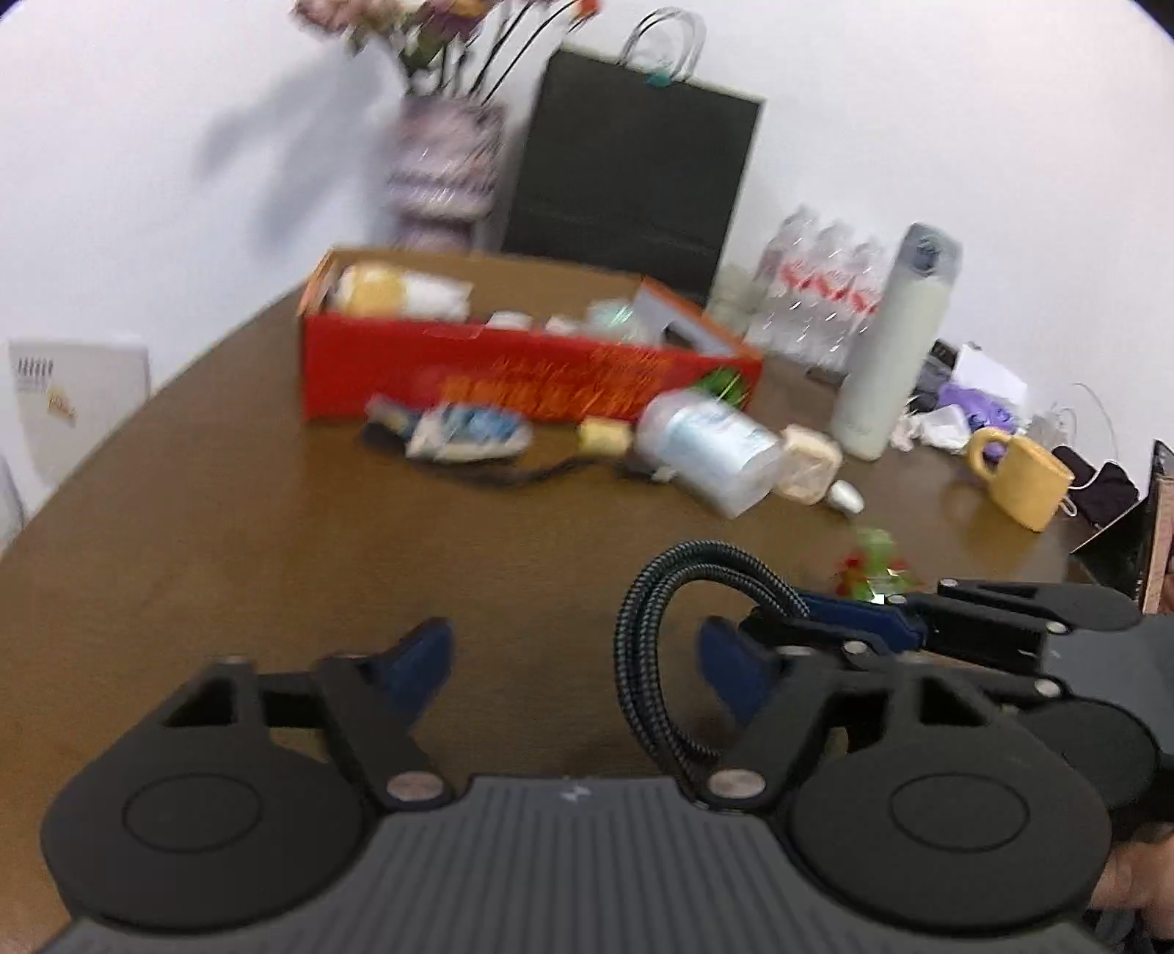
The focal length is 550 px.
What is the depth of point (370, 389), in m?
0.309
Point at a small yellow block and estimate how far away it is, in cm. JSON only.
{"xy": [604, 438], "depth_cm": 35.8}
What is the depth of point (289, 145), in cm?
56.1
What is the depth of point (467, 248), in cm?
60.2
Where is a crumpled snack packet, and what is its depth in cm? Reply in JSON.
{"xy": [469, 434], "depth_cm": 31.6}
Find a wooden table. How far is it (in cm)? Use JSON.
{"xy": [257, 529], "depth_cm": 22.7}
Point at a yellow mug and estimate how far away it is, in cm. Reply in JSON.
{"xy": [1020, 478], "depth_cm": 46.9}
